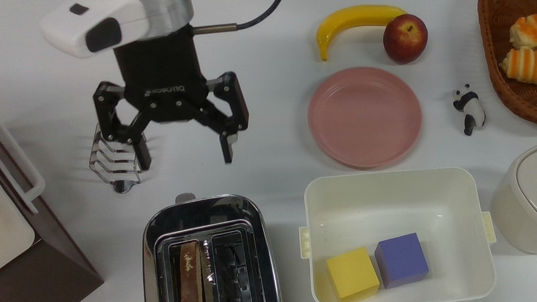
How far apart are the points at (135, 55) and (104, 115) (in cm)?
9.6
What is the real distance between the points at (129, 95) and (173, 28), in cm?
9.2
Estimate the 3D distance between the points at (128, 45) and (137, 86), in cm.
4.1
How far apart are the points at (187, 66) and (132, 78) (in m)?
0.052
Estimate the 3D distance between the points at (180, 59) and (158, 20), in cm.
4.8
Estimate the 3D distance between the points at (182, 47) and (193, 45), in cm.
2.2
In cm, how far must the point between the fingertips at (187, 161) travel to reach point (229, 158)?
4.9
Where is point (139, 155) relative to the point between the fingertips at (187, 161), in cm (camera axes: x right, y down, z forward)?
-4.5, -0.7, -2.3
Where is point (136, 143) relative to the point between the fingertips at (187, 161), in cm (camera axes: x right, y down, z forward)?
-4.6, -1.9, -3.0
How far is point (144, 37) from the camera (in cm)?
48.6
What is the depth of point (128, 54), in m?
0.492
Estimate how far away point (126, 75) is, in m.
0.512
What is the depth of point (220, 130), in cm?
57.5
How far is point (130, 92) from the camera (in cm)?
54.1
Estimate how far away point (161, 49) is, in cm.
49.2
